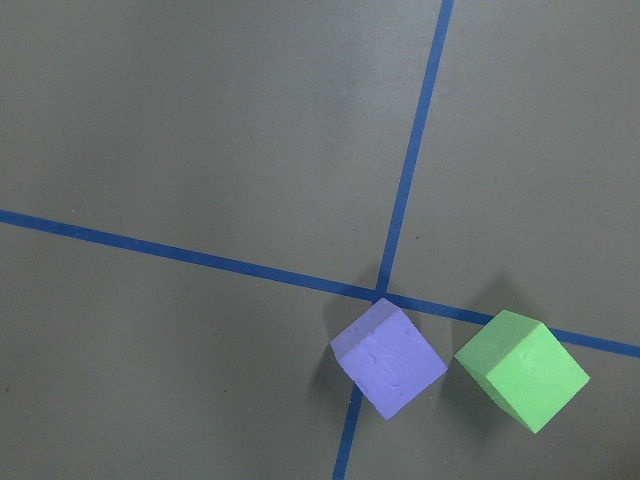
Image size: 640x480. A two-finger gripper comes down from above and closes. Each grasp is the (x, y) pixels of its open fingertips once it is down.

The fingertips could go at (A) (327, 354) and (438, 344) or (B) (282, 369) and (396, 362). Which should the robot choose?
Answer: A

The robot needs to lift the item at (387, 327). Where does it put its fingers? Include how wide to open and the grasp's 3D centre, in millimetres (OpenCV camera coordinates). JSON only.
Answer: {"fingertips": [[343, 387], [422, 320]], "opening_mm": 82, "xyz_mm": [50, 92, 366]}

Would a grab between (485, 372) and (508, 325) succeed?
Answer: No

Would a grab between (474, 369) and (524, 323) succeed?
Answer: No

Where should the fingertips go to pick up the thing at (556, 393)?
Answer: [[481, 402], [553, 331]]

